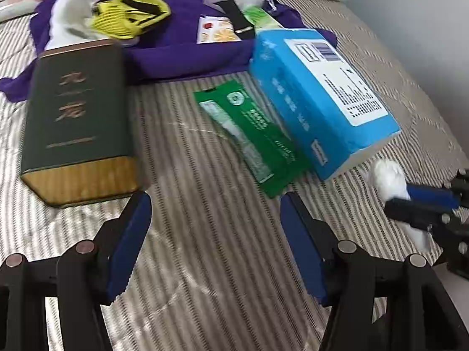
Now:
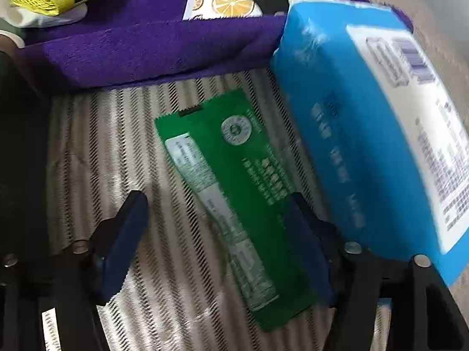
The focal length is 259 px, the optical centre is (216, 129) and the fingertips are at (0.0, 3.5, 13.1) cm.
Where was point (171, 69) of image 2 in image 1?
[196, 69]
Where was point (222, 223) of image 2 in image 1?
[236, 138]
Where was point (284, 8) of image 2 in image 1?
[253, 36]
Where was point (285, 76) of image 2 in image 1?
[257, 72]
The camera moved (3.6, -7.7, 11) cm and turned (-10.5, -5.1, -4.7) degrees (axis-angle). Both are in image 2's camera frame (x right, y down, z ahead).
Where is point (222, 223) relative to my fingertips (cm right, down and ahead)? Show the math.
Same point in image 1: (236, 138)
Lens distortion: small
Corrected for the turn = (236, 138) rotated by (10.5, 5.1, 4.7) degrees = (261, 93)
Disparity in y = 93 − 223 = -130 px
Pixels from centre = 93 − 129 = -36 px
Depth = (focal length × move down − pixels from centre × move ahead) / disparity = (259 × (-7.7) − (-36) × 11) / (-130) = (-1994.3 − (-396)) / (-130) = -1598.3 / (-130) = 12.3 cm
Right of the camera ≈ 0.3 cm
Down from the camera ≈ 4.6 cm
From the fingertips = (right, down, depth) − fingertips = (0.3, 4.6, 12.3) − (0.0, 3.5, 13.1) = (0.3, 1.1, -0.8) cm
Would closing now pinch that exact spot? yes
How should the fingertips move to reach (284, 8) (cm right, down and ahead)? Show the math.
Same point in image 1: (253, 36)
Lens distortion: too large to triangulate
Depth by eye ≈ 15.5 cm
Right of the camera ≈ 4.6 cm
Down from the camera ≈ -8.2 cm
From the fingertips = (right, down, depth) − fingertips = (4.6, -8.2, 15.5) − (0.0, 3.5, 13.1) = (4.6, -11.7, 2.4) cm
Would closing now pinch that exact spot? no
